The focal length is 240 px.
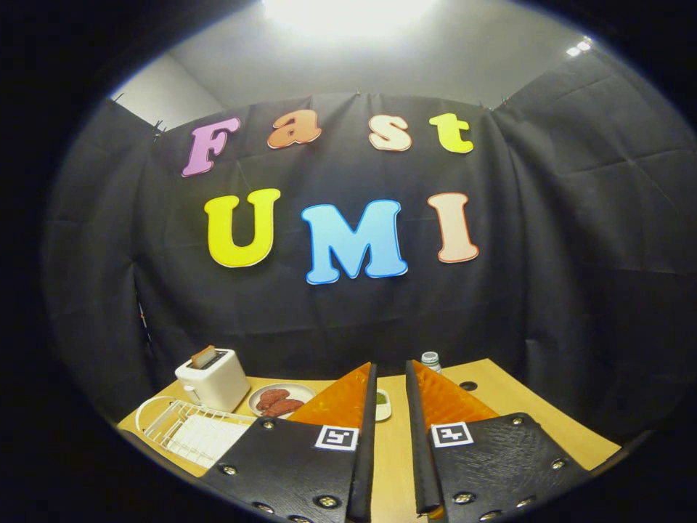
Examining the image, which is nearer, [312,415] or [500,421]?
[500,421]

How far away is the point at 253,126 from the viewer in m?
0.85

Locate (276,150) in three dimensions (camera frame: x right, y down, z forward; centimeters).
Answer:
(-31.3, -51.1, 84.1)

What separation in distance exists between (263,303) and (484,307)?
0.81 meters

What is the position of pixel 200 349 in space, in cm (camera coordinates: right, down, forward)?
(-59.8, 37.3, 73.6)

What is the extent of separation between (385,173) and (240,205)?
1.834 feet

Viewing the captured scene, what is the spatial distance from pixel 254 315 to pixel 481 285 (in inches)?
33.21

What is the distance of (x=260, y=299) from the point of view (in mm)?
771

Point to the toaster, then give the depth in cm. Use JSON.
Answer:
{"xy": [214, 379], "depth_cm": 44.8}

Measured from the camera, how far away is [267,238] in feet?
2.62

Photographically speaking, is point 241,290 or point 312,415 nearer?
point 312,415

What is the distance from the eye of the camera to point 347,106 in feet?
2.89

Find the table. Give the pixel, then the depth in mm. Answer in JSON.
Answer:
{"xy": [501, 392], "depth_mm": 410}

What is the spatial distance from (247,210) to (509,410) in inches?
41.01

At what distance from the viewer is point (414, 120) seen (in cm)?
88.5

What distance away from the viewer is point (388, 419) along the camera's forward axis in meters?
0.42

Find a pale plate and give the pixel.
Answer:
(207, 438)

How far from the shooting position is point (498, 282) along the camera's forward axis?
80.0 cm

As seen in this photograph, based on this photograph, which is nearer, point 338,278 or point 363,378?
point 363,378

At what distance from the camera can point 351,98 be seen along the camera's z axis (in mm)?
888
